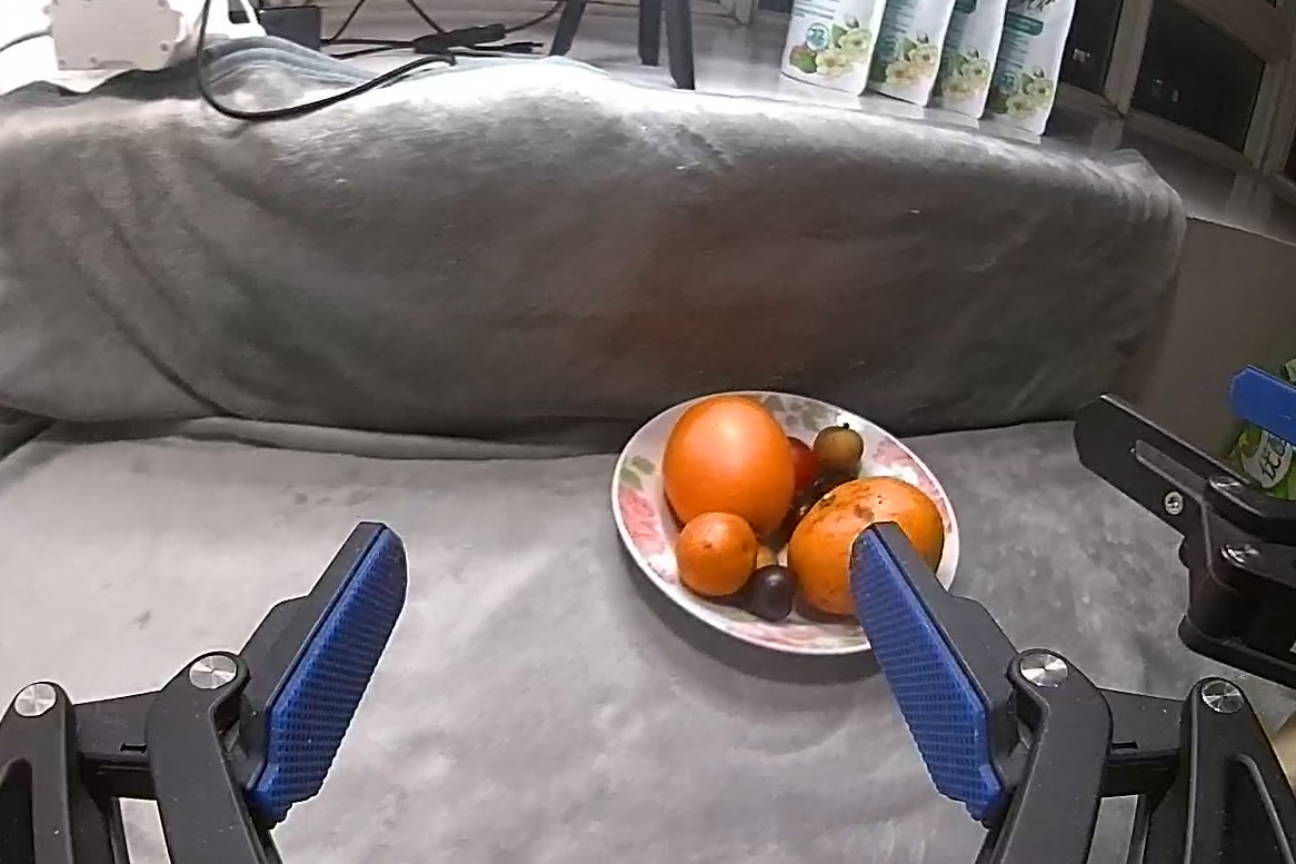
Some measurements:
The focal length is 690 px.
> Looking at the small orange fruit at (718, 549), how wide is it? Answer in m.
0.034 m
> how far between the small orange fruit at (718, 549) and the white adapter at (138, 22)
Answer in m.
0.393 m
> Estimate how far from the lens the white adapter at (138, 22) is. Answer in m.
0.263 m
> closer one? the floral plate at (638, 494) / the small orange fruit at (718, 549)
the small orange fruit
